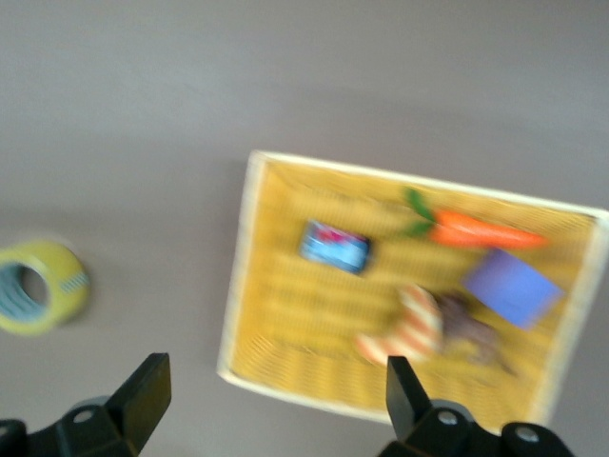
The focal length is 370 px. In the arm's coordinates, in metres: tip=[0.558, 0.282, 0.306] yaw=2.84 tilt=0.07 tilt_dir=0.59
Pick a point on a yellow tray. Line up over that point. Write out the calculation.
Yellow tray: at (297, 311)
Spot straight below the gripper: (305, 242)
Gap right in the picture ≈ -0.015 m
Gap up in the picture ≈ -0.104 m
Picture right, in the arm's axes = (cos(yaw), sin(yaw)) = (cos(2.84), sin(2.84)) = (-0.955, 0.297)
Picture up, in the arm's axes = (-sin(yaw), cos(yaw)) = (-0.297, -0.955)
Move = gap right * picture right + gap up * picture up = -0.015 * (-0.955, 0.297) + (-0.104) * (-0.297, -0.955) = (0.045, 0.095) m
Goal = tip + move = (0.558, 0.282) + (0.045, 0.095) = (0.603, 0.377) m
Length of the move = sqrt(0.045^2 + 0.095^2) = 0.105 m
Lined up before moving (within 0.02 m)? 0.105 >= 0.02, so no
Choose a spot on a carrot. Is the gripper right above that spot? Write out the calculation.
Carrot: at (455, 228)
Spot straight below the gripper: (305, 242)
Gap right in the picture ≈ 0.172 m
Gap up in the picture ≈ 0.012 m
Picture right, in the arm's axes = (cos(yaw), sin(yaw)) = (cos(2.84), sin(2.84)) = (-0.955, 0.297)
Picture up, in the arm's axes = (-sin(yaw), cos(yaw)) = (-0.297, -0.955)
Move = gap right * picture right + gap up * picture up = 0.172 * (-0.955, 0.297) + 0.012 * (-0.297, -0.955) = (-0.168, 0.040) m
Goal = tip + move = (0.558, 0.282) + (-0.168, 0.040) = (0.390, 0.322) m
Length of the move = sqrt((-0.168)^2 + 0.040^2) = 0.173 m
Lined up (within 0.02 m)? 0.173 >= 0.02, so no
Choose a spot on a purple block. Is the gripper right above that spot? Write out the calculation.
Purple block: at (504, 283)
Spot straight below the gripper: (305, 242)
Gap right in the picture ≈ 0.221 m
Gap up in the picture ≈ -0.045 m
Picture right, in the arm's axes = (cos(yaw), sin(yaw)) = (cos(2.84), sin(2.84)) = (-0.955, 0.297)
Picture up, in the arm's axes = (-sin(yaw), cos(yaw)) = (-0.297, -0.955)
Move = gap right * picture right + gap up * picture up = 0.221 * (-0.955, 0.297) + (-0.045) * (-0.297, -0.955) = (-0.198, 0.109) m
Goal = tip + move = (0.558, 0.282) + (-0.198, 0.109) = (0.360, 0.391) m
Length of the move = sqrt((-0.198)^2 + 0.109^2) = 0.226 m
Lined up (within 0.02 m)? 0.226 >= 0.02, so no
